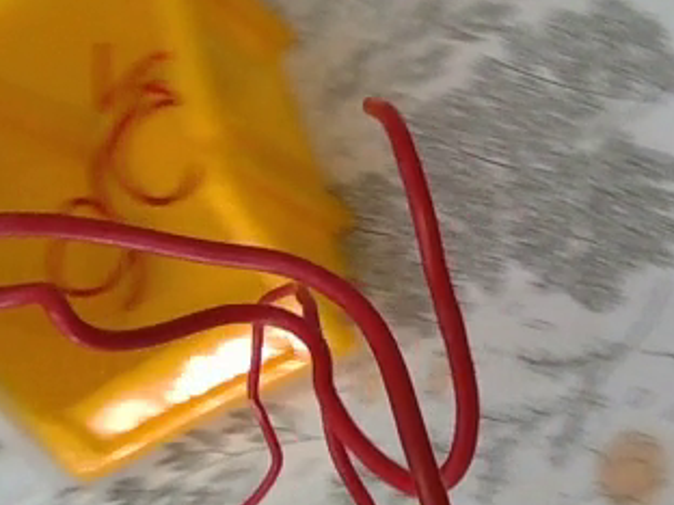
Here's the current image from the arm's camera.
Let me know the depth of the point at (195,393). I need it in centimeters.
28.8 cm, roughly.
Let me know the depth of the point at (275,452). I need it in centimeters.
30.4 cm, roughly.
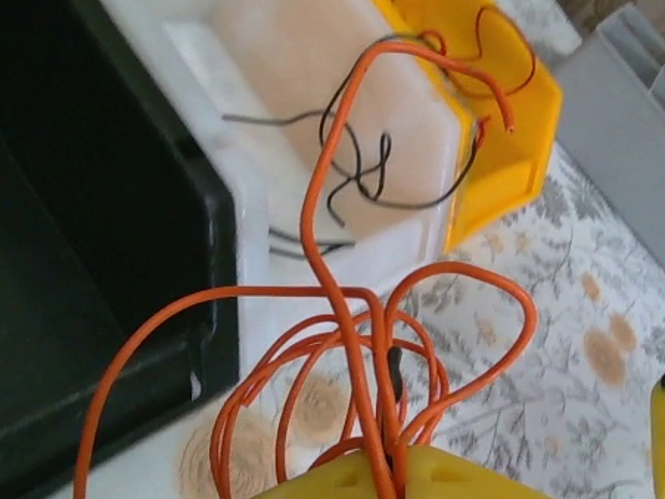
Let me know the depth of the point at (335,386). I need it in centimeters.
23.6 cm, roughly.
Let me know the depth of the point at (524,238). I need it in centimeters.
37.3 cm, roughly.
